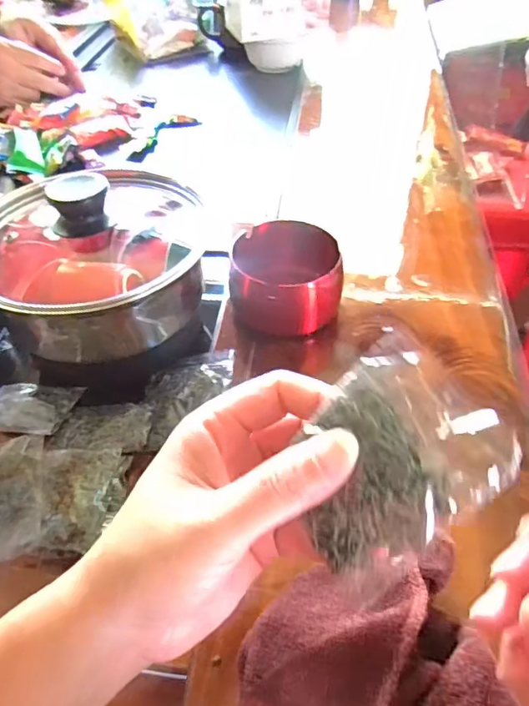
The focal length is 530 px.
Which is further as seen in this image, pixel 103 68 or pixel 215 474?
pixel 103 68

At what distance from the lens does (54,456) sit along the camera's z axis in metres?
0.309

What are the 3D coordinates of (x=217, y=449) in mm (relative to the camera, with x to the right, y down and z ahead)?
(-18, 36, 197)

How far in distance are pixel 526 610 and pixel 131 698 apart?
18.2cm

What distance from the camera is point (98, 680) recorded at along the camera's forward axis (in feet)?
0.613

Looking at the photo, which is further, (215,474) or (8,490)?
(8,490)

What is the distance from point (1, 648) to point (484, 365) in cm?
33.1

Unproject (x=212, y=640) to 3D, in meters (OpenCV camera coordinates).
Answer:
(-0.025, 0.140, 0.257)

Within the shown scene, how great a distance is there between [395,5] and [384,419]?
208.3 cm

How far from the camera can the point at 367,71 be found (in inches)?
53.33

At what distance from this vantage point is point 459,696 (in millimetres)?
208

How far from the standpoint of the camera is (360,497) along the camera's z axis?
175 millimetres

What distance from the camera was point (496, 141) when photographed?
3.647ft

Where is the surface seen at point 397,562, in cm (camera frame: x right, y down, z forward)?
(6.3, 9.9, 25.0)

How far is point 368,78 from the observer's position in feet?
4.475

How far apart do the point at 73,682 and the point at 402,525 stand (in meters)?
0.125

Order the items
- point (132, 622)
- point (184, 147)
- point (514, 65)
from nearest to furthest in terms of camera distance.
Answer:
point (132, 622) < point (184, 147) < point (514, 65)

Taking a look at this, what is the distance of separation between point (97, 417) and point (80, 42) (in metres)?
0.850

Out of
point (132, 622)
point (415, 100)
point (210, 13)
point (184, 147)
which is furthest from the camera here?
point (415, 100)

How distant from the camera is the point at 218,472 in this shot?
0.194 meters

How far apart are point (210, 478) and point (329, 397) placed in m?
0.052

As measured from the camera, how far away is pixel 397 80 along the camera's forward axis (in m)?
1.386

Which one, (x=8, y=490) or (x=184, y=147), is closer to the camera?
(x=8, y=490)
